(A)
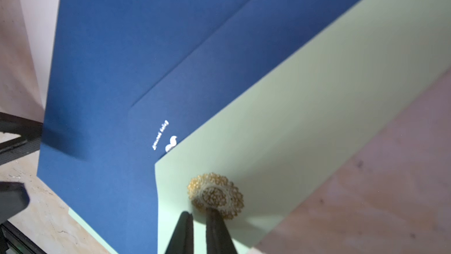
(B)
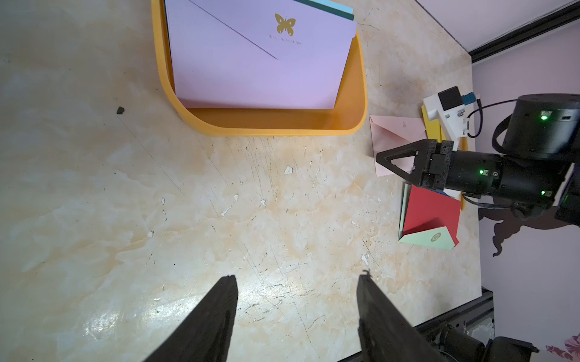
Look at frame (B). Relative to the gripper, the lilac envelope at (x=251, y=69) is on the left.
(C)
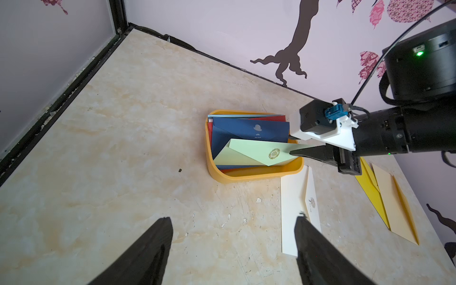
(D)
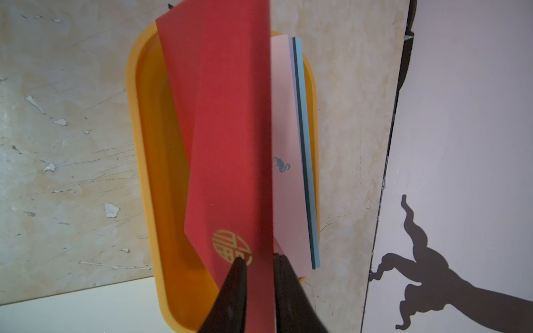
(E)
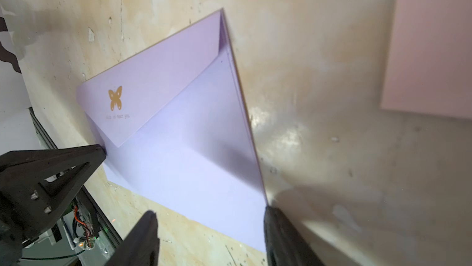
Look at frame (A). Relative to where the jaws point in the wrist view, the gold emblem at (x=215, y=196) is 14 millimetres up.
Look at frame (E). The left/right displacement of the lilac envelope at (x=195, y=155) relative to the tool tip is 11 millimetres to the left.
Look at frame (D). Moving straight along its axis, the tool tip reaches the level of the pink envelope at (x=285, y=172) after 91 millimetres.
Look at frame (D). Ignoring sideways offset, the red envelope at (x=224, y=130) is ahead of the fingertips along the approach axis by 15 millimetres.
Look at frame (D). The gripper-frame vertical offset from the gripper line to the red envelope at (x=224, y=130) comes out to 62 millimetres up.
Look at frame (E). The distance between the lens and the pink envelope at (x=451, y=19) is 46 millimetres.
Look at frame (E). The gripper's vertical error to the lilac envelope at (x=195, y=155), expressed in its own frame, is 6 millimetres up.
